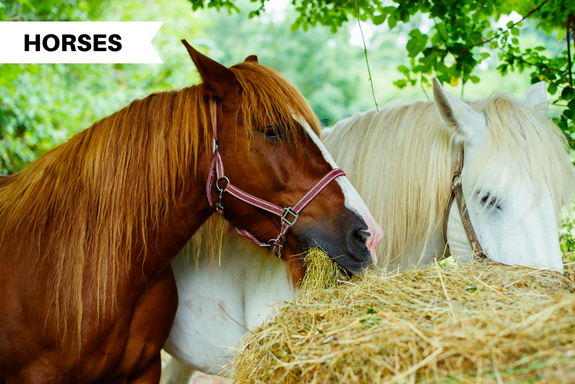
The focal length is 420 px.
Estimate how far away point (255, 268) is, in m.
1.451
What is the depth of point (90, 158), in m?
1.195
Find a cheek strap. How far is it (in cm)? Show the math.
Position in the image: (461, 208)
Edge pixels: (459, 146), (475, 259)
Size in pixels = √((475 - 459)² + (259 - 146)²) = 114 px
True size ≈ 31.0 cm
Depth = focal length × true size / size in pixels = 420 × 31.0 / 114 = 114.2 cm
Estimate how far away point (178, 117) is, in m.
1.189
